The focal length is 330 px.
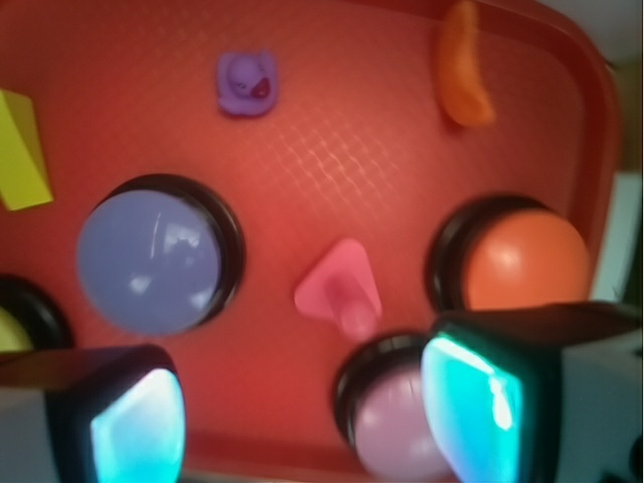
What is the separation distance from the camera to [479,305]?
0.535 ft

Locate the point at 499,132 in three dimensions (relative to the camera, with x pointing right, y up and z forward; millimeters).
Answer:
(111, 65, 184)

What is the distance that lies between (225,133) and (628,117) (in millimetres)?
241

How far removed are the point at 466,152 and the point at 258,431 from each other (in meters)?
0.209

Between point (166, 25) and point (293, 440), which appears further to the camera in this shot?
point (293, 440)

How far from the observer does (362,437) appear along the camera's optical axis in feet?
0.563

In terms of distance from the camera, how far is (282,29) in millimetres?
173

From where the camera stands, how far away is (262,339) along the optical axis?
0.195 metres

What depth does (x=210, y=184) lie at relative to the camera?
0.596ft

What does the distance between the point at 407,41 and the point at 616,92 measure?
13.1 cm

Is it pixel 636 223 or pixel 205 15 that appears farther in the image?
pixel 636 223

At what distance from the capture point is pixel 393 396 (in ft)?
0.553

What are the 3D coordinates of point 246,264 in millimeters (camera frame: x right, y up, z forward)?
(-34, -10, 188)

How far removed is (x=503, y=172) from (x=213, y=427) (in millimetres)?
232

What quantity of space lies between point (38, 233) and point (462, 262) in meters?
0.235

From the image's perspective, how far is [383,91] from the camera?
17.9 cm

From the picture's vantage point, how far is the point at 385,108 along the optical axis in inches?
7.09

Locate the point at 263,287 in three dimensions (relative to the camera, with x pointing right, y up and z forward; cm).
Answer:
(-2.4, -2.3, 19.0)

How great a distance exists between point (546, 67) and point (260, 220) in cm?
19.0

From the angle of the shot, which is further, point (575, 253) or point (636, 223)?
point (636, 223)

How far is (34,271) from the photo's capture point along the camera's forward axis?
0.185m
